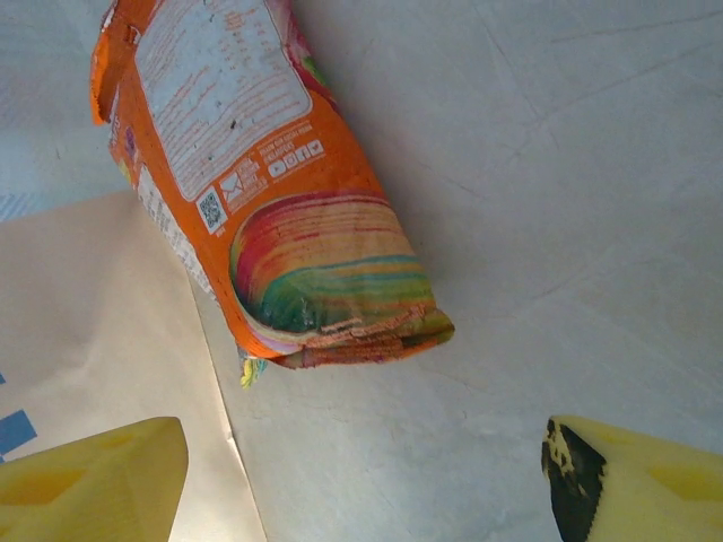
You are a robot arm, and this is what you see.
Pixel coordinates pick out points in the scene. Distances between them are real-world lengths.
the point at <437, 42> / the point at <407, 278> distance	6 centimeters
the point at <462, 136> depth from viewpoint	12 centimeters
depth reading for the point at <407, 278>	12 centimeters
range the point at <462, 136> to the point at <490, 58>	2 centimeters
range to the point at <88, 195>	32 centimeters
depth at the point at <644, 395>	11 centimeters
